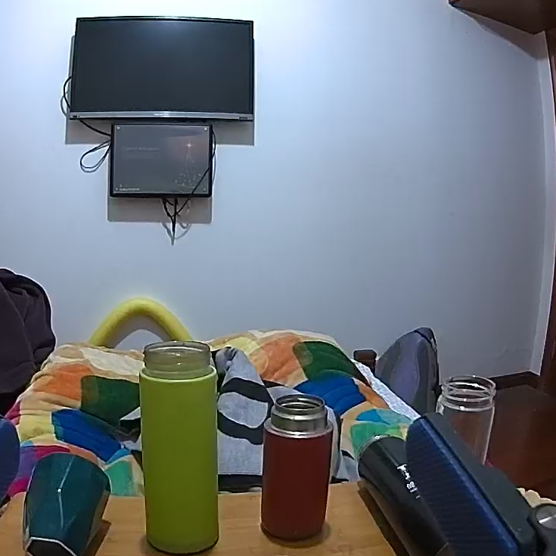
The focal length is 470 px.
How wide is the green bottle, so I know how far to open the claw (centimeters)? Answer: approx. 5.9cm
How far into the scene is the green bottle, counting from the camera (centimeters)? Answer: approx. 34.0cm
